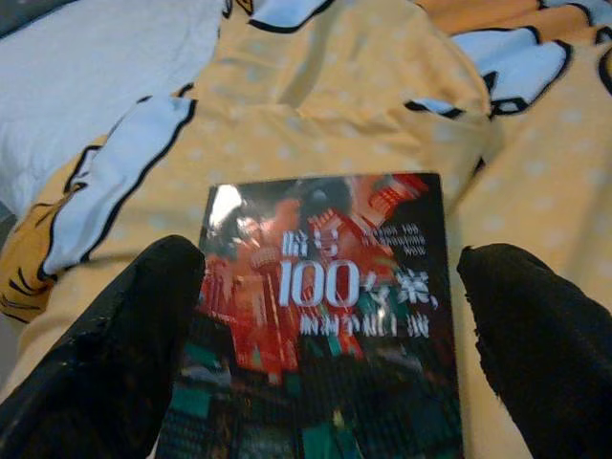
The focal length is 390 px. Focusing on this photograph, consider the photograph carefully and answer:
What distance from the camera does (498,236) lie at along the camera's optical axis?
0.663 ft

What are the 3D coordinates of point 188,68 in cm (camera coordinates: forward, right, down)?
(52.6, -15.8, -21.5)

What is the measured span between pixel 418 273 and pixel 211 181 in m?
0.146

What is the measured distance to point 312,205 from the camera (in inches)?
8.88

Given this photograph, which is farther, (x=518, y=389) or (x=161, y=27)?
(x=161, y=27)

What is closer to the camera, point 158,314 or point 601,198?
point 158,314

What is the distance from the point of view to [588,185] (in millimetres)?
207

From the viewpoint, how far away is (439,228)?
199 millimetres

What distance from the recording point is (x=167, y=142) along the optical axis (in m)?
0.288

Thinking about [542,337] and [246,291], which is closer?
[542,337]

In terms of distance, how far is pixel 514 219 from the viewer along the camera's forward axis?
206 mm

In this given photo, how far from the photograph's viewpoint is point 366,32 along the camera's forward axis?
12.44 inches

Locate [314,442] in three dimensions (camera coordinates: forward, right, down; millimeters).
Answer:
(169, 4, 94)

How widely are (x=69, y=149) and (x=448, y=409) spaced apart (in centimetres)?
50.5

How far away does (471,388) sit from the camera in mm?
163

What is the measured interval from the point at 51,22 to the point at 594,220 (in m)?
1.176

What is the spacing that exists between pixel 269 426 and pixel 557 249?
0.162m
